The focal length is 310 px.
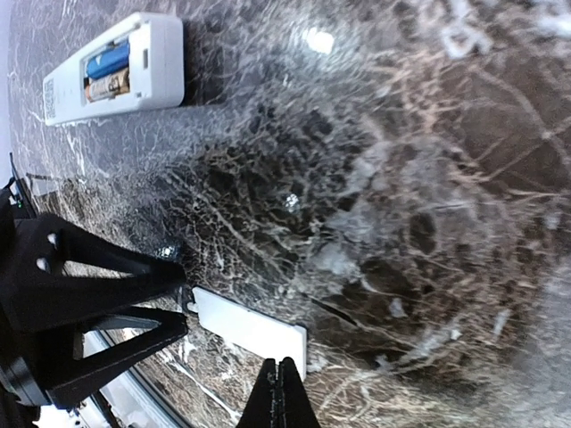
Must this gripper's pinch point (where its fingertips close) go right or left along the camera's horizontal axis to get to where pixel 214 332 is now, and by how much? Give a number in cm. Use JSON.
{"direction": "left", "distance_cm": 3.2}

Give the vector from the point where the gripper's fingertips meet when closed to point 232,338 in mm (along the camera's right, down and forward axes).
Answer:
(-21, 6, 41)

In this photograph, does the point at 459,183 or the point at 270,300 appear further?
the point at 270,300

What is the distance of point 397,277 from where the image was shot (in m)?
0.079

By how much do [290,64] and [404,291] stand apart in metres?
0.071

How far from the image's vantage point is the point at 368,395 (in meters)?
0.097

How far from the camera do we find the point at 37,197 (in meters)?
0.350

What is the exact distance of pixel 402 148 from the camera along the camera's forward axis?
0.224ft

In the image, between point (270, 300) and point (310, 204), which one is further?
point (270, 300)

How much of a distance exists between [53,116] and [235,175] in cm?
14.8

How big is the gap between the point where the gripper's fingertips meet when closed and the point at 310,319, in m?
0.021

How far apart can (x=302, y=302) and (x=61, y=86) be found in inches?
6.72

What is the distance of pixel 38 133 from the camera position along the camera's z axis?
0.874ft

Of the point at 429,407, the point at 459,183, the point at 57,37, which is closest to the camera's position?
the point at 459,183

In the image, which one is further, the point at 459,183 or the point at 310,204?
the point at 310,204

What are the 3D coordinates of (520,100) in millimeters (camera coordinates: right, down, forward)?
(52, -25, 48)

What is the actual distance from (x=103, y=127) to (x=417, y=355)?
18.9 centimetres

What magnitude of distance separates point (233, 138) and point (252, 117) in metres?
0.011

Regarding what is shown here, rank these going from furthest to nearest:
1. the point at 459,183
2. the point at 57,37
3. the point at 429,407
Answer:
the point at 57,37, the point at 429,407, the point at 459,183

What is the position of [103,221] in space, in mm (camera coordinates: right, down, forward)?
(-121, 5, 190)

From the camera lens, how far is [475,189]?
6.0 centimetres

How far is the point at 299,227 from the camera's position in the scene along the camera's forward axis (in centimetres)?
9.3

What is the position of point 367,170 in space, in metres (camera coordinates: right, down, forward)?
(0.023, -0.011, 0.075)

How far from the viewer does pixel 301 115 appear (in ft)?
0.267

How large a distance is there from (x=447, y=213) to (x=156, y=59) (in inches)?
3.91

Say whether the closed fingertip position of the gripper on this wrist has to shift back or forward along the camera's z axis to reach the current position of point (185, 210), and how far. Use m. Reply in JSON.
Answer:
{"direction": "forward", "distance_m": 0.032}

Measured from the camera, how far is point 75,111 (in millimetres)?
126
